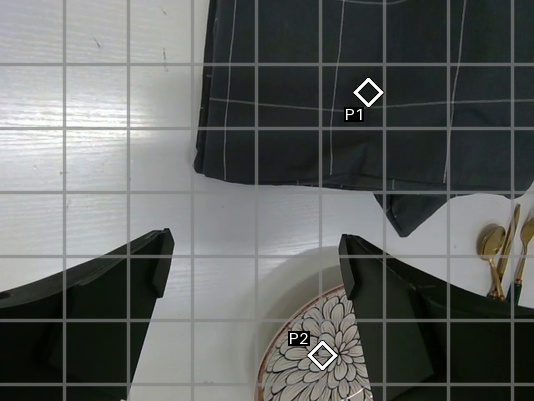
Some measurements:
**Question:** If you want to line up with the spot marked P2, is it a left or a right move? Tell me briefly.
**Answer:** Right, no doubt.

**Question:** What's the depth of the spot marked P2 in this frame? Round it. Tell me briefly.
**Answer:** Roughly 36 centimetres from the viewpoint.

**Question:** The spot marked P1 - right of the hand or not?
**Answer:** Yes.

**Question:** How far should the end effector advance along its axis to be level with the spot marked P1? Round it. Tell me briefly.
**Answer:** Estimated 17 centimetres.

